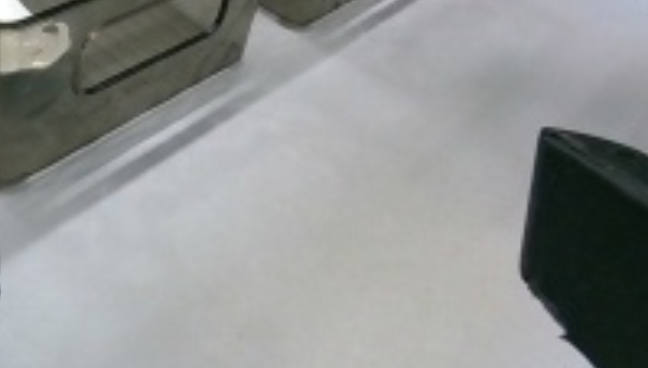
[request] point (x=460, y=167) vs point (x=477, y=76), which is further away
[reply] point (x=477, y=76)
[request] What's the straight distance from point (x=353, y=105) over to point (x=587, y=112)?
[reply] approx. 14 cm
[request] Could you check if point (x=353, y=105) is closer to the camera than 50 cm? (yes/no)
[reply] yes
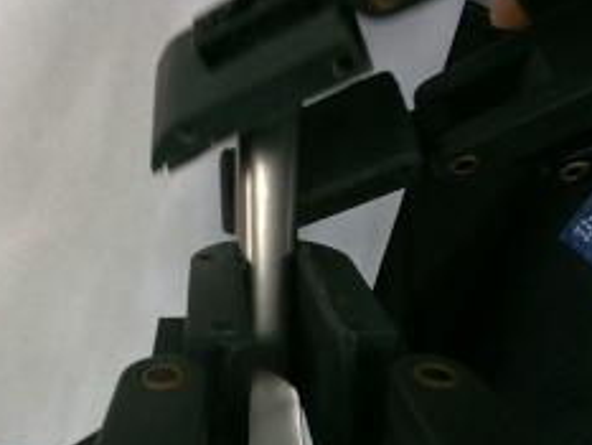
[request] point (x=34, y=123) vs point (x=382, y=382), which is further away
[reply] point (x=34, y=123)
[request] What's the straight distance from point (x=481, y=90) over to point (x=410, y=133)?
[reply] approx. 2 cm
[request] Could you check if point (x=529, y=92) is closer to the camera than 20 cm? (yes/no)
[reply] yes
